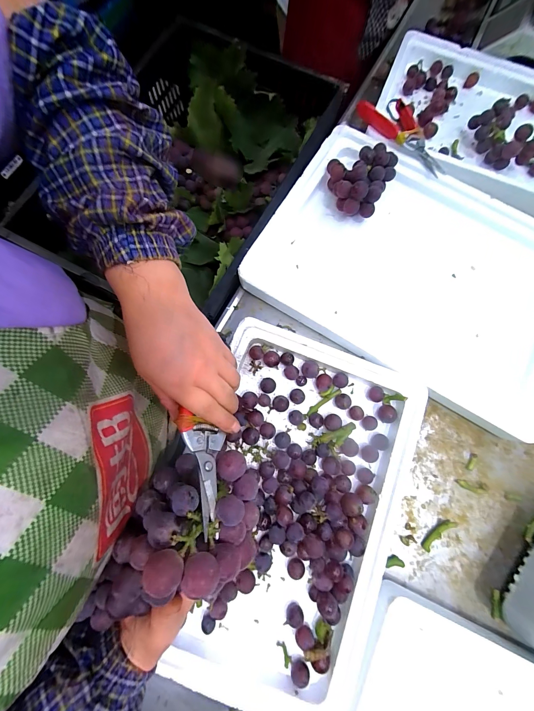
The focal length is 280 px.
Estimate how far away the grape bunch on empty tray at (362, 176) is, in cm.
47.5
